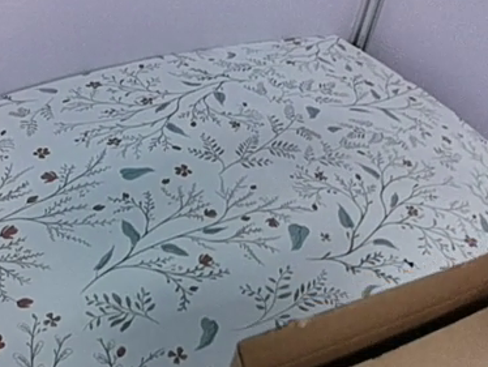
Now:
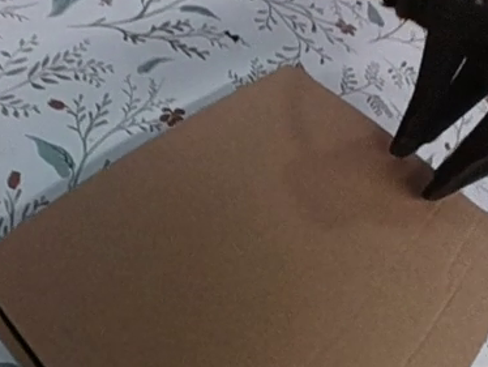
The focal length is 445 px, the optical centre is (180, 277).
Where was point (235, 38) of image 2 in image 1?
[411, 264]
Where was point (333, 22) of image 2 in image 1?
[462, 239]
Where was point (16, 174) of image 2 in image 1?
out of view
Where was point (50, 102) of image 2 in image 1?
hidden
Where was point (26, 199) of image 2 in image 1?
out of view
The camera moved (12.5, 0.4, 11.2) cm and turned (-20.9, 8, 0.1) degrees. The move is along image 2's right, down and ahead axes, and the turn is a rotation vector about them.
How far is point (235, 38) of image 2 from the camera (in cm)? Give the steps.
Same point in image 1: (411, 264)
Lens distortion: too large to triangulate
Estimated depth ≈ 25.9 cm
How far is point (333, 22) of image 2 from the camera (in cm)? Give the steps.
Same point in image 1: (462, 239)
Lens distortion: too large to triangulate
Estimated depth ≈ 28.9 cm
